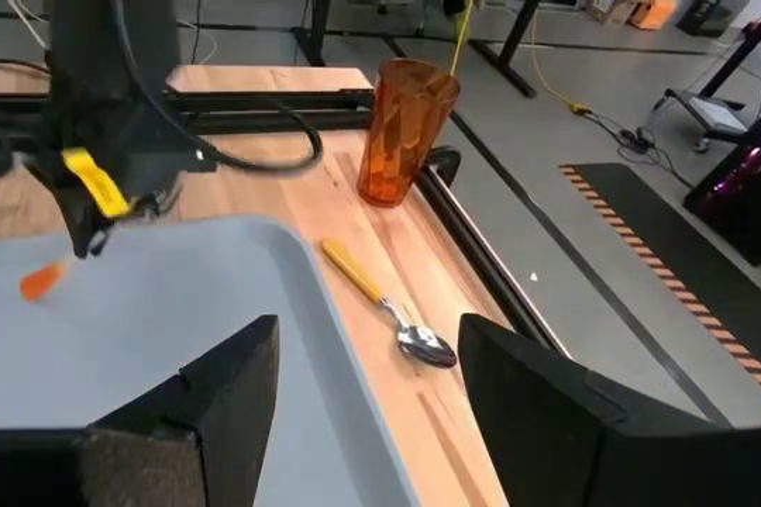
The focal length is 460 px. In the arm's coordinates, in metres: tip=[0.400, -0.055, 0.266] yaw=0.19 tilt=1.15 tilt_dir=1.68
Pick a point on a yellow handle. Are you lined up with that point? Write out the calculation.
Yellow handle: pixel (355, 271)
Where the gripper would land if it went straight down: below the image
Error right in the image ≈ 0.061 m
Error up in the image ≈ 0.267 m
Image right, in the arm's axes = (cos(yaw), sin(yaw)) = (cos(0.19), sin(0.19)) = (0.982, 0.189)
Image up, in the arm's axes = (-sin(yaw), cos(yaw)) = (-0.189, 0.982)
Move = error right × image right + error up × image up = 0.061 × (0.982, 0.189) + 0.267 × (-0.189, 0.982) = (0.009, 0.274) m
New position = tip + move = (0.400, -0.055) + (0.009, 0.274) = (0.409, 0.219) m
Distance to move = √(0.009² + 0.274²) = 0.274 m
Lined up (within 0.02 m)? 0.274 ≥ 0.02, so no
